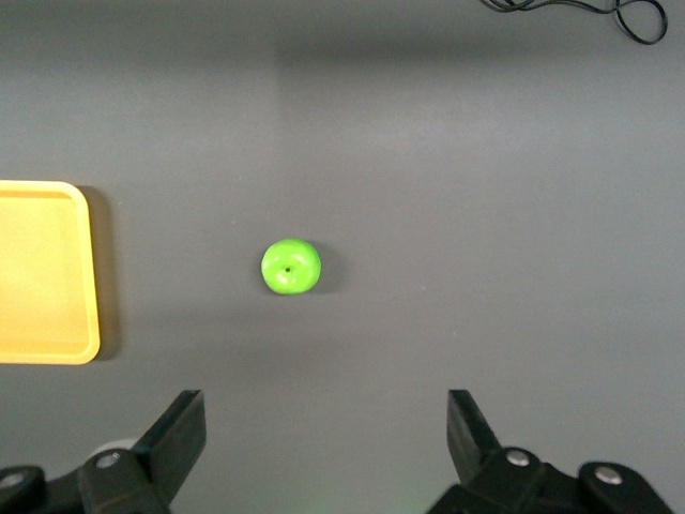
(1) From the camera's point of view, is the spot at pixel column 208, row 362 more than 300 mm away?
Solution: yes
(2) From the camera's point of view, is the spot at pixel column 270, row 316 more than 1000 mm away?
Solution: no
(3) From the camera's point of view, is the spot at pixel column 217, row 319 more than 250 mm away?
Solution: yes
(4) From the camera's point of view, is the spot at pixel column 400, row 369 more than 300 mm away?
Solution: yes
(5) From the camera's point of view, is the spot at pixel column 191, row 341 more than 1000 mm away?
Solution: no
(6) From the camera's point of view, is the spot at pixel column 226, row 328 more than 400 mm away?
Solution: yes
